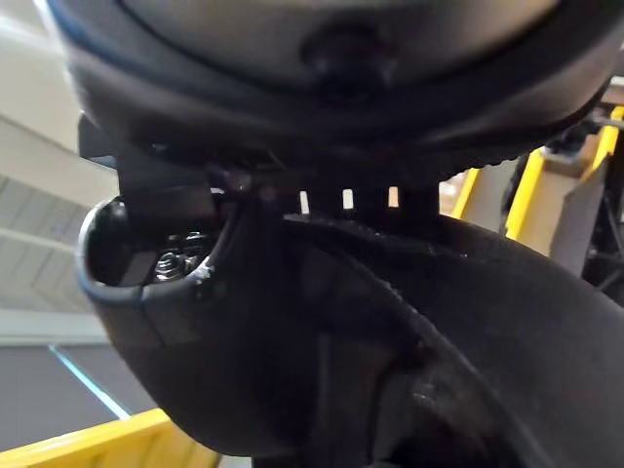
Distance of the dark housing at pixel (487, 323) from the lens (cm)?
It's 6.0 cm away.
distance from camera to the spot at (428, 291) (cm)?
The depth is 6.6 cm.
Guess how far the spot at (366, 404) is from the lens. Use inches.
2.9 in or so.
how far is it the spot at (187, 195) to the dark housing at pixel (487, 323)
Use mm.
Roughly 68 mm in a straight line.
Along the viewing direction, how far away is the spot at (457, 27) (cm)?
Close to 4.6 cm.
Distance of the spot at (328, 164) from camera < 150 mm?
yes
